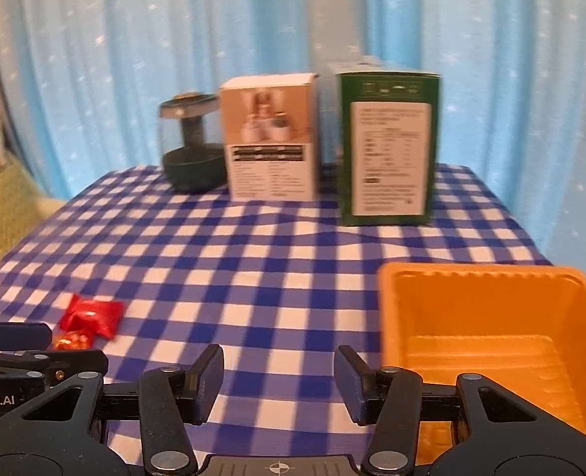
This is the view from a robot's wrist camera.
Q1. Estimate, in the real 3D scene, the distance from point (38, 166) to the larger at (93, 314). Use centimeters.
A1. roughly 127 centimeters

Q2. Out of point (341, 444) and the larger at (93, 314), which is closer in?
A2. Point (341, 444) is closest.

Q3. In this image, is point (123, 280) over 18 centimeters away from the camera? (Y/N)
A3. Y

